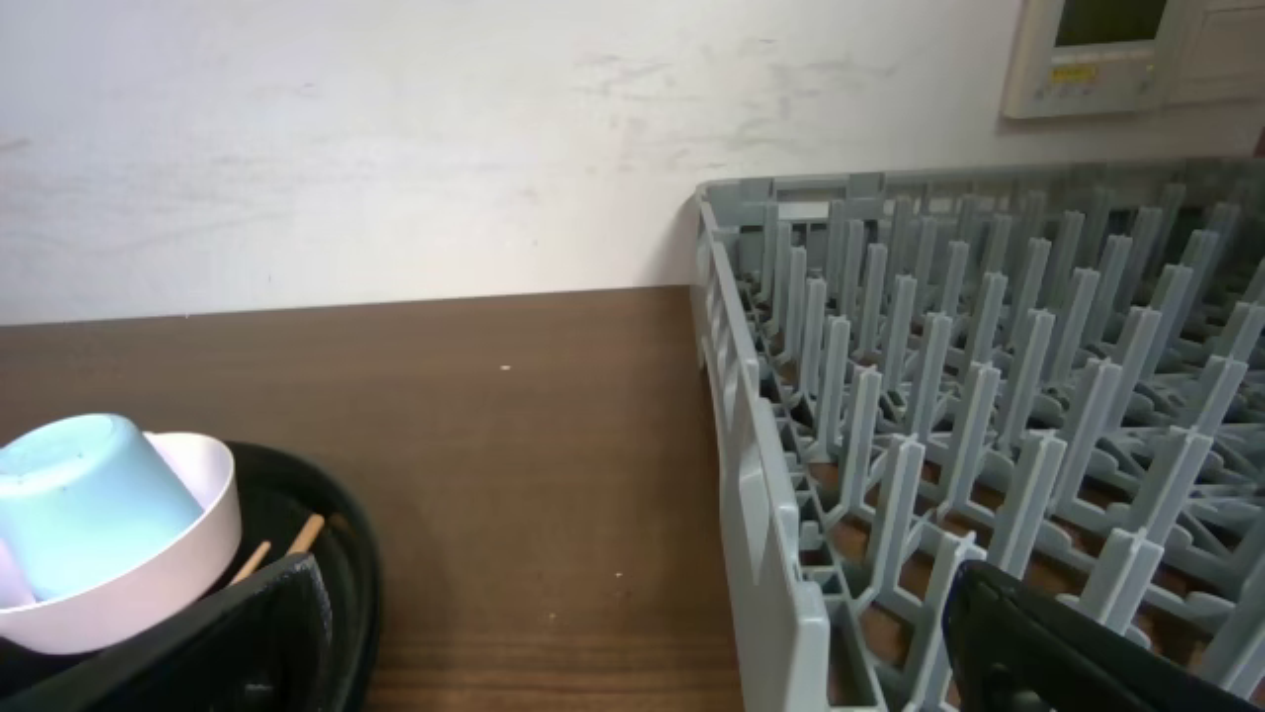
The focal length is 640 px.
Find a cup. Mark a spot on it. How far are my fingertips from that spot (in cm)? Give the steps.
Where the fingertips would meet: pixel (625, 589), depth ≈ 9.5 cm
Cup: pixel (99, 505), depth ≈ 28.4 cm
Ahead = object depth − fingertip depth = 28.4 − 9.5 = 18.9 cm
Right of the fingertips ≈ -23.6 cm
Down from the fingertips ≈ 3.3 cm
Straight-line distance = √(ahead² + right² + down²) = √(18.9² + (-23.6)² + 3.3²) = 30.4 cm
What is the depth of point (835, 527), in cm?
33.0
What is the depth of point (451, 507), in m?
0.37
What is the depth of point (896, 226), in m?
0.59
